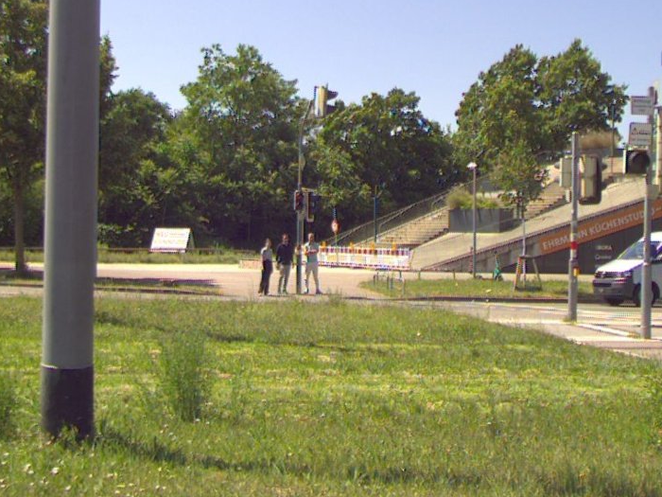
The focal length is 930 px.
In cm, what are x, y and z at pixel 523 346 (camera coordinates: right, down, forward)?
(261, 129, 1293)

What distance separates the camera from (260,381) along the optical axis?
757cm

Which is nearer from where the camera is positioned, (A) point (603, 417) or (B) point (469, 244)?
(A) point (603, 417)

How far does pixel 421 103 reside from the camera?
77165 mm

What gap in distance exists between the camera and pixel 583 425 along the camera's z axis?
783cm

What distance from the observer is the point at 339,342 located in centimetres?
1250

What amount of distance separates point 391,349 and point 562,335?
12.2 feet

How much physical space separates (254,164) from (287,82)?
12.2m

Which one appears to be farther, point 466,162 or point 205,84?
point 466,162

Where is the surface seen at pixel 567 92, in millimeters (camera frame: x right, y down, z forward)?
(19262, -12282, 77334)

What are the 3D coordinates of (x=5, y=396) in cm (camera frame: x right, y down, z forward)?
(-267, 116, 748)

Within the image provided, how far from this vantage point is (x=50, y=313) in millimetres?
13494

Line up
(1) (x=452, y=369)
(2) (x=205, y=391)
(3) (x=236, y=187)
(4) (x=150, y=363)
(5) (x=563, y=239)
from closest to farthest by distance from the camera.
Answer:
1. (4) (x=150, y=363)
2. (2) (x=205, y=391)
3. (1) (x=452, y=369)
4. (5) (x=563, y=239)
5. (3) (x=236, y=187)

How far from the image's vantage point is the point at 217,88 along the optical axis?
71.5 meters

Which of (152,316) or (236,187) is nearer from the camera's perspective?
(152,316)

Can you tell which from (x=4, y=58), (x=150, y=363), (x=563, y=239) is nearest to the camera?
(x=150, y=363)

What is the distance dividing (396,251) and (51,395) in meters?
40.5

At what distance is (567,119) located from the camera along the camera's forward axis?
74.8m

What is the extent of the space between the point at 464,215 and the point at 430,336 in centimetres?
3731

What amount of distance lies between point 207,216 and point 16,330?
5448 cm

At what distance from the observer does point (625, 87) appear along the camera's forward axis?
251 feet

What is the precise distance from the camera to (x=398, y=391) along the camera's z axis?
8.88 m

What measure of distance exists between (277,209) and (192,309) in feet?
177
